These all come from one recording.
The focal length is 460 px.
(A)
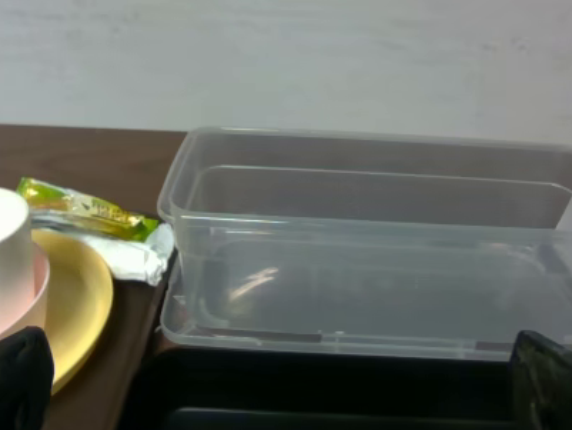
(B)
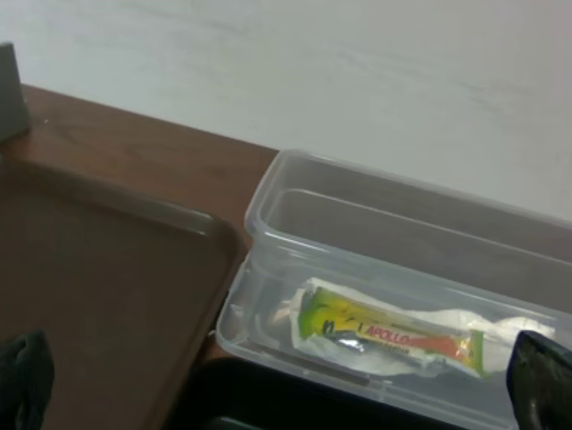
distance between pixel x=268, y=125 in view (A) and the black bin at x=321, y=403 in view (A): 400 mm
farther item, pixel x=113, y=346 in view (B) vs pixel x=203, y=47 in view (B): Pixel x=203, y=47 in view (B)
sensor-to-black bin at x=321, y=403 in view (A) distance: 280 mm
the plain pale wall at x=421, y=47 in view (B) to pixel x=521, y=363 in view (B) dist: 512 mm
